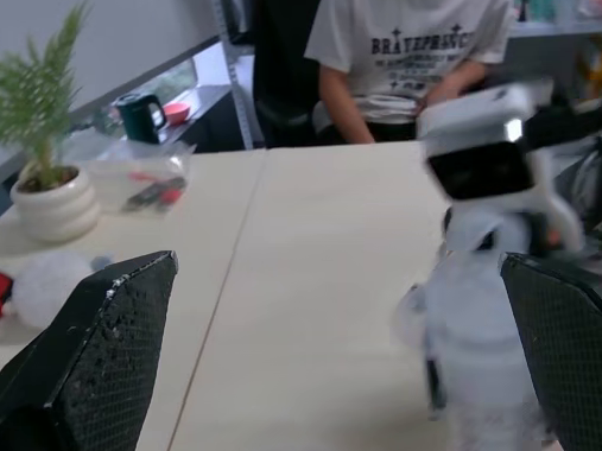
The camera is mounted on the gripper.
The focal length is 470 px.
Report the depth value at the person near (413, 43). 1.16 m.
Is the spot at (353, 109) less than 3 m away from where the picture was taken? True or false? True.
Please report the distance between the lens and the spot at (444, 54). 1.18 m.
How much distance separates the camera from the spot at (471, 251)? 0.22 m.
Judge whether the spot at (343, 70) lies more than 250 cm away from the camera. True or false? False.
